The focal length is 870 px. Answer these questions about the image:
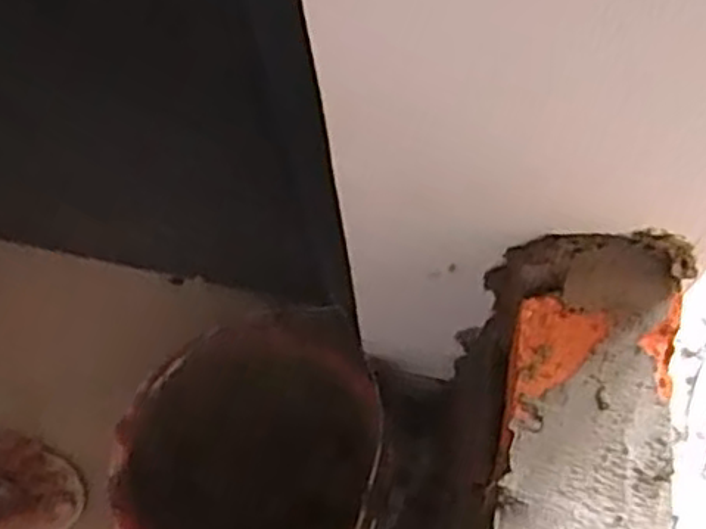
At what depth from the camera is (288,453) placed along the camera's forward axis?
2.745 feet

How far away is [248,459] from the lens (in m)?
0.846

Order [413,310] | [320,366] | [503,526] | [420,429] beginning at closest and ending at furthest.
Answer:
[503,526] < [413,310] < [320,366] < [420,429]

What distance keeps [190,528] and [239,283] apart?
27.0 cm

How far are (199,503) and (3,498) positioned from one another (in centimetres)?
19.6

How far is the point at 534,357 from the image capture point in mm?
430

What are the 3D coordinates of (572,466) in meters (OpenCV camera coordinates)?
(0.104, 0.095, 0.407)

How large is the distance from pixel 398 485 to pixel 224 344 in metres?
0.248

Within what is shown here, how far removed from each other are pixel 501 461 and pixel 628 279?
112 mm

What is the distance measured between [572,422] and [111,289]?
2.282ft

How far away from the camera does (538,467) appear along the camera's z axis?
41.0 cm

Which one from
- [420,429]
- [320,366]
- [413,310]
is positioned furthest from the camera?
[420,429]

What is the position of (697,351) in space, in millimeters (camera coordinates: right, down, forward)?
(372, 94, 928)

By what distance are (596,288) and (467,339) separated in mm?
263

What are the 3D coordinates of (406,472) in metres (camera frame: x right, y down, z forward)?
(0.056, 0.220, 0.919)

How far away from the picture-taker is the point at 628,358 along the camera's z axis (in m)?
0.424

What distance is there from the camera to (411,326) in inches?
26.22

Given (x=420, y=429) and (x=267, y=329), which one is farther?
(x=420, y=429)

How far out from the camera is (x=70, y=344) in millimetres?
967

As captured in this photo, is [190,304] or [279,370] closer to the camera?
[279,370]

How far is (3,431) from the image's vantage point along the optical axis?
94.0 cm

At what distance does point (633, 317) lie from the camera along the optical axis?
43.0cm
